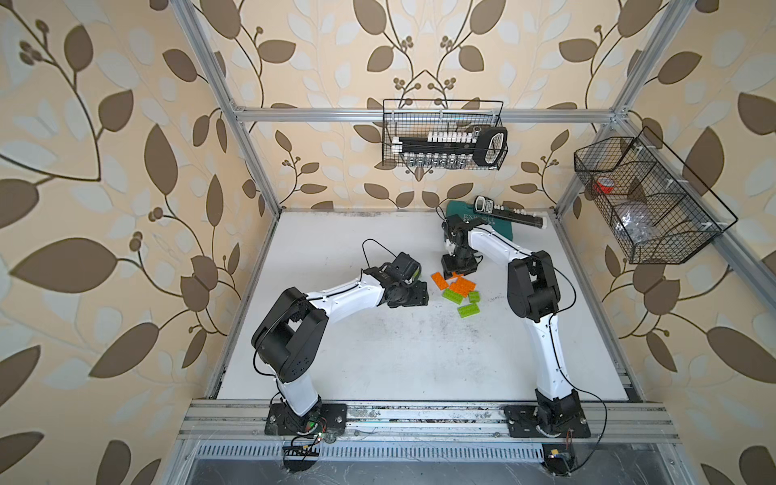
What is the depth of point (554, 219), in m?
1.23
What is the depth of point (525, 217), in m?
1.12
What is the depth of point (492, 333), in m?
0.91
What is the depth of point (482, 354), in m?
0.87
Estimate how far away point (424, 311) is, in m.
0.95
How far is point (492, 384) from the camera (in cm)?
81.8
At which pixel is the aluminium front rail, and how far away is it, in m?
(461, 422), 0.766 m
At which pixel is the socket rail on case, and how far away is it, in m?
(482, 204), 1.160 m
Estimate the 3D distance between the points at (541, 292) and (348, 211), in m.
0.83
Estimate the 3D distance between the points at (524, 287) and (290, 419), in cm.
61.4
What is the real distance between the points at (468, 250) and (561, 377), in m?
0.38
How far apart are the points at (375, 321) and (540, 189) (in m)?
0.82
